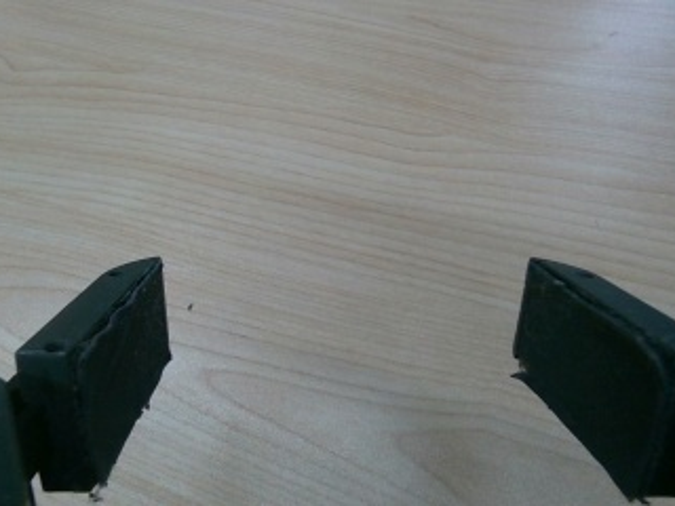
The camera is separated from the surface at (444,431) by 13 centimeters.
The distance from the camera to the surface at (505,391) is 14 centimeters.
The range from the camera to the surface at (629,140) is 20 centimeters.
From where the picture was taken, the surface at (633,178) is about 19 centimeters away.
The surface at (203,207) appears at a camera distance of 17 centimeters.
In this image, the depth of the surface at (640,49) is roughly 24 centimeters.
